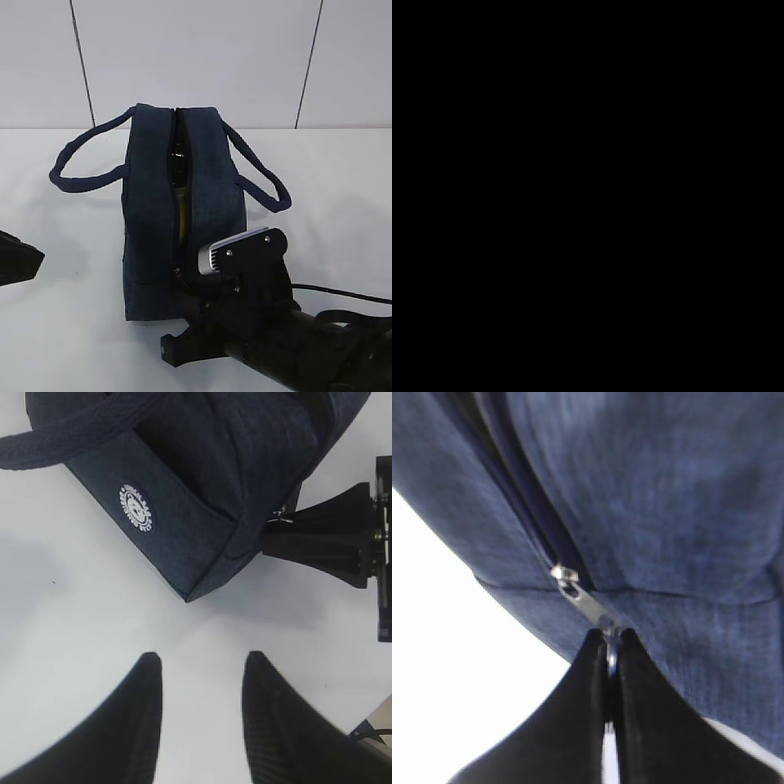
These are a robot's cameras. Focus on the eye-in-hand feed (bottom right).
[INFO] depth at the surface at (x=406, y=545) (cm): 31.7
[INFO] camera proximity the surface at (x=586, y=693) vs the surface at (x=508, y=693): surface at (x=586, y=693)
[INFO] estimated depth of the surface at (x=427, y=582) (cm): 28.3
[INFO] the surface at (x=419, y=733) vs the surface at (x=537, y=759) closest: surface at (x=537, y=759)
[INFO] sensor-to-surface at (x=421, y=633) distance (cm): 25.7
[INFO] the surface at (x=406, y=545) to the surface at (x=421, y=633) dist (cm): 9.3
